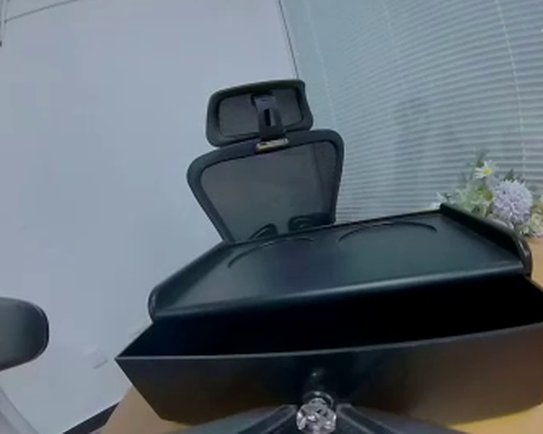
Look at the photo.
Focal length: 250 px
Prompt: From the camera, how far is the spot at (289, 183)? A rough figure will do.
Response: About 84 centimetres

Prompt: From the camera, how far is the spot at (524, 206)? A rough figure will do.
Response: About 25 centimetres

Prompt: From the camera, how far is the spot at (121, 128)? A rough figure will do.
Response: About 112 centimetres

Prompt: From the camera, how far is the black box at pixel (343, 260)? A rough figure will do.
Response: About 15 centimetres

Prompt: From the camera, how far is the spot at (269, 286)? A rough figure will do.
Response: About 14 centimetres

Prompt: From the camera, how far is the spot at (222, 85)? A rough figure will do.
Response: About 132 centimetres

